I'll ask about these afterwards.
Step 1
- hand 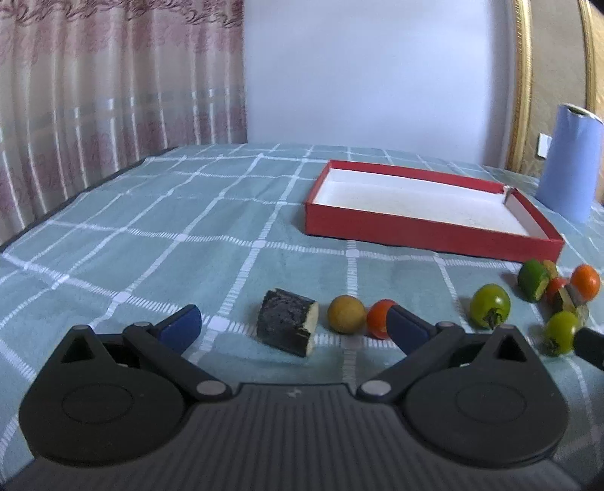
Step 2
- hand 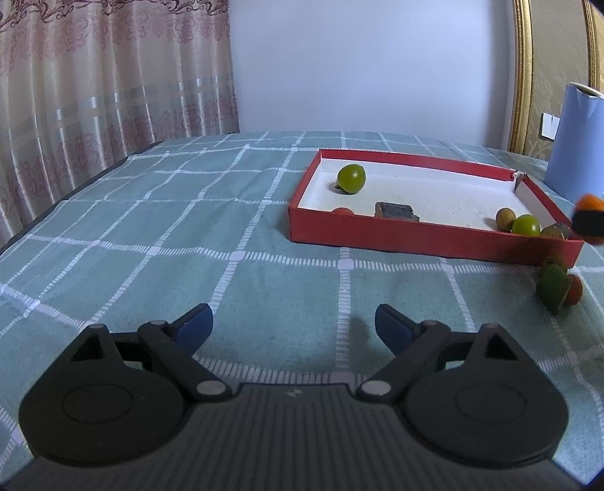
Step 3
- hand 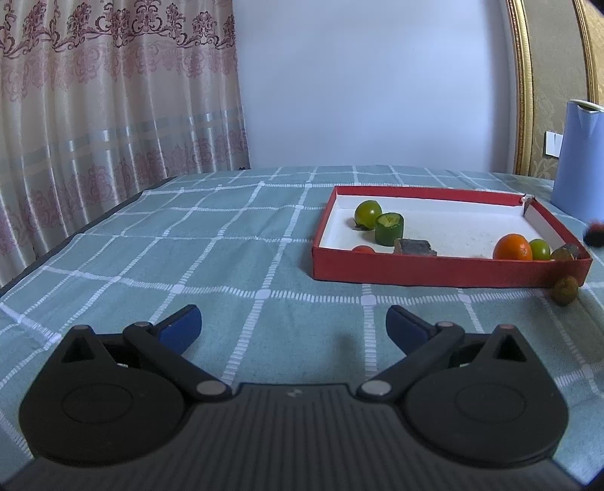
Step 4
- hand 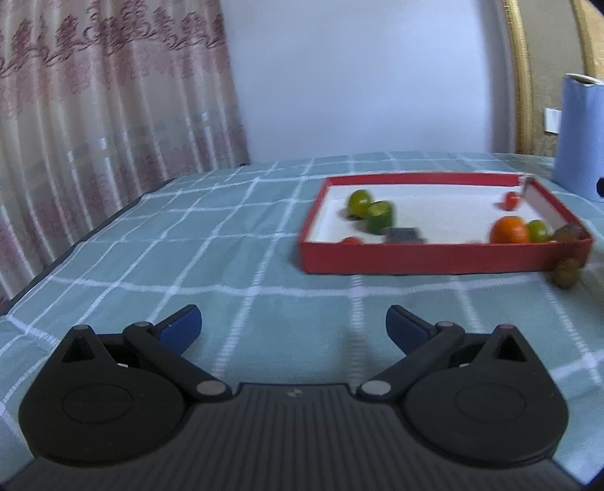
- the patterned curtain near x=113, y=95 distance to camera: 0.73m
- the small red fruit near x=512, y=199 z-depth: 0.29m
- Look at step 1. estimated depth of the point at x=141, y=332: 0.08m
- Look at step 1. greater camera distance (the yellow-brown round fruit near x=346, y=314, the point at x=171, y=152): the point at x=171, y=152
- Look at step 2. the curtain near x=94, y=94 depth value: 0.63m
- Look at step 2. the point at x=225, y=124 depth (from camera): 1.26m
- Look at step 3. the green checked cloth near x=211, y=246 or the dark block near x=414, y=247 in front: the dark block
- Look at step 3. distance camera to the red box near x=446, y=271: 0.21m
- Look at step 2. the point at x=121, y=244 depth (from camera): 0.25m
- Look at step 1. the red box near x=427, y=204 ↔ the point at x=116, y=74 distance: 0.97m
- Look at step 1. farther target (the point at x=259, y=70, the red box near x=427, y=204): the point at x=259, y=70
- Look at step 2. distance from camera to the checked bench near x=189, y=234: 0.26m
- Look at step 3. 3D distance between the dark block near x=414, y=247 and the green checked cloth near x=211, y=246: 0.22m
